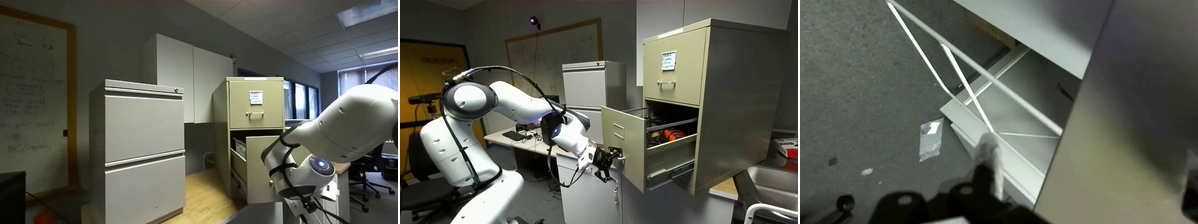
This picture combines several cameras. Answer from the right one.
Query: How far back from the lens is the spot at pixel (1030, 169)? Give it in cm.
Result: 115.3 centimetres
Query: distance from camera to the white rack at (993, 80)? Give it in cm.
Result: 77.2 centimetres
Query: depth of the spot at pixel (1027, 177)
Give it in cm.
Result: 114.6 centimetres
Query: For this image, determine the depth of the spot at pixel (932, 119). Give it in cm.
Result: 125.3 centimetres
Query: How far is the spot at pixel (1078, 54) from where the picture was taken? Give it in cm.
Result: 66.1 centimetres
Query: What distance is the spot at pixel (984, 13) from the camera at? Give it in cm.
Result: 82.6 centimetres
